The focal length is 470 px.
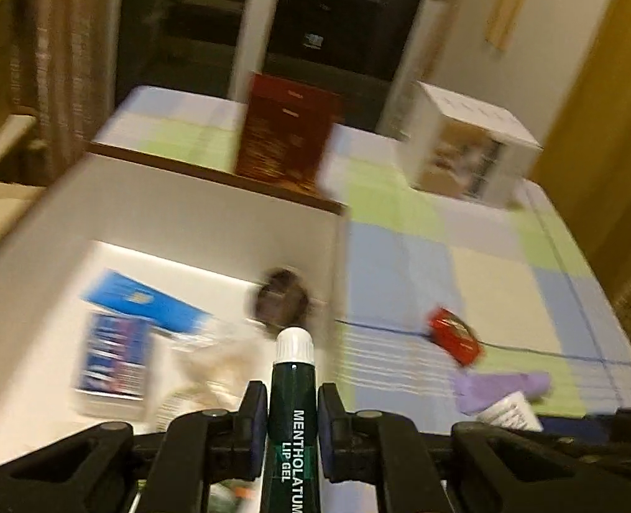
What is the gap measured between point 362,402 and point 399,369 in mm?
59

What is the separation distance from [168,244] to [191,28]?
5.339ft

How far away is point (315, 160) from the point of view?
507 mm

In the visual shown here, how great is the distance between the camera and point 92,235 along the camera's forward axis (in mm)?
437

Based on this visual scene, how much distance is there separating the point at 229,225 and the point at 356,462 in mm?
349

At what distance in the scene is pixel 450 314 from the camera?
47.6cm

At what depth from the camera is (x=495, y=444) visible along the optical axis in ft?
0.28

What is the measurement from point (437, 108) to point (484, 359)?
14.50 inches

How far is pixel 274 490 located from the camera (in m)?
0.11

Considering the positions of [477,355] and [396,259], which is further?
[396,259]

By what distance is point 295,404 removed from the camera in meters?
0.13

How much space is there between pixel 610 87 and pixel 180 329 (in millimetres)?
878

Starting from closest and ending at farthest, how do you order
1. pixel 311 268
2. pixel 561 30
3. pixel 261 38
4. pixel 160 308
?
pixel 160 308 → pixel 311 268 → pixel 561 30 → pixel 261 38

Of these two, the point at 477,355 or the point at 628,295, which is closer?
the point at 477,355

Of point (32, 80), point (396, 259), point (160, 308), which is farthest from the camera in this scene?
point (32, 80)

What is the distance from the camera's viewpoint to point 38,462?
7.0 cm

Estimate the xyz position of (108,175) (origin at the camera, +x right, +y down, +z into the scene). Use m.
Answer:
(-0.191, -0.077, 0.396)

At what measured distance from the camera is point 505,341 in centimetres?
50.4

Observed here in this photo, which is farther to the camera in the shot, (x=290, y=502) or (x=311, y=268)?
(x=311, y=268)

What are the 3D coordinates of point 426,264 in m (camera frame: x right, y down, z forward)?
(0.139, 0.009, 0.571)

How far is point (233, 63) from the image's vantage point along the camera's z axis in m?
1.81

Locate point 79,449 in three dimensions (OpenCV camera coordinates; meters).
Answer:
(-0.048, 0.039, 0.079)

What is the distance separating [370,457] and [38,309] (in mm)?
357
